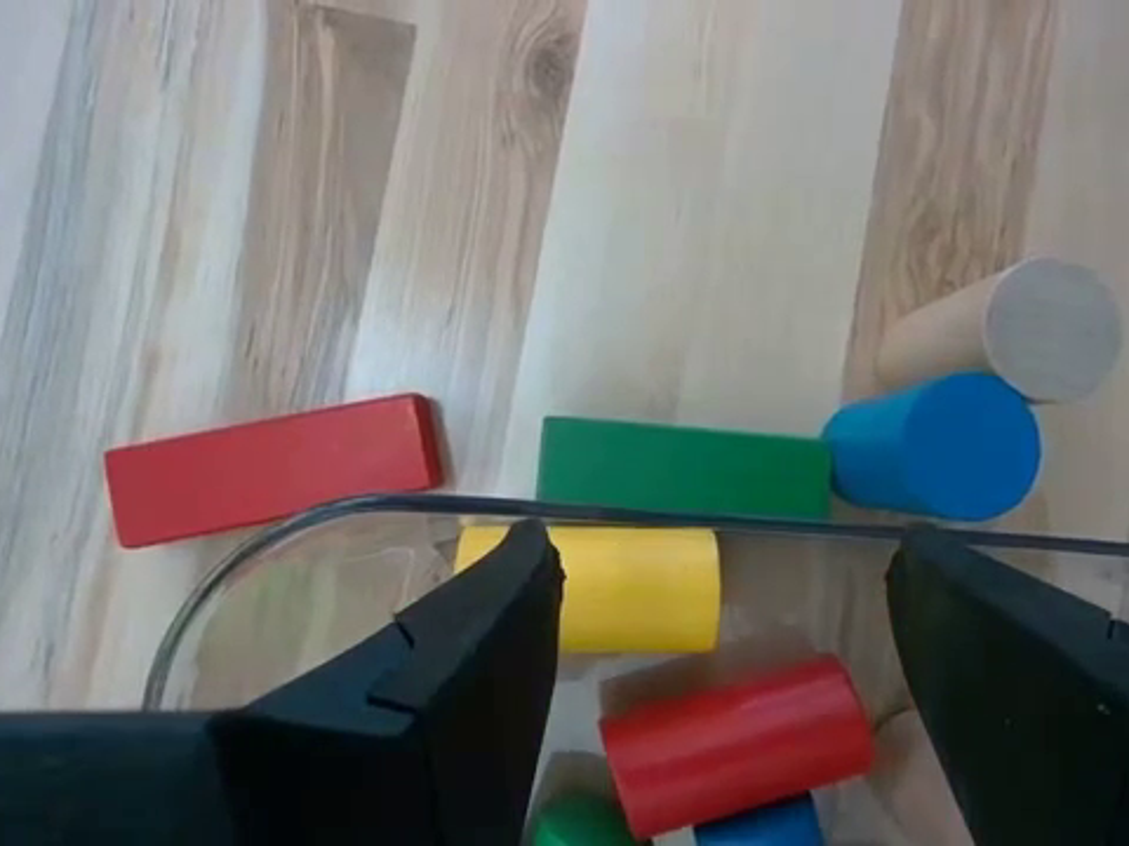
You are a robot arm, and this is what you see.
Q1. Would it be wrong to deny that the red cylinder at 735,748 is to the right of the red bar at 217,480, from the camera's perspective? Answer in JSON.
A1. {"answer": "yes"}

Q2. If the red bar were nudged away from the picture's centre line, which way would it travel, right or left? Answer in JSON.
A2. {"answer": "left"}

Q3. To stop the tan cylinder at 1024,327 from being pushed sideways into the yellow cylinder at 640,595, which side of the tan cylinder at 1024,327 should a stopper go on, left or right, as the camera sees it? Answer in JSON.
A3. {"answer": "left"}

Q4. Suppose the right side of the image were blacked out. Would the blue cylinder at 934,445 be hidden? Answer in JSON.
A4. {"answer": "yes"}

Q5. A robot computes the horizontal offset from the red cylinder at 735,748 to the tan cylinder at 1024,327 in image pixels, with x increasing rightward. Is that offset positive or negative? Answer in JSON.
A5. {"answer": "positive"}

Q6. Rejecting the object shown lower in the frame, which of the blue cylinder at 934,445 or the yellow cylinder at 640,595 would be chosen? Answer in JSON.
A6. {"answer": "the blue cylinder"}

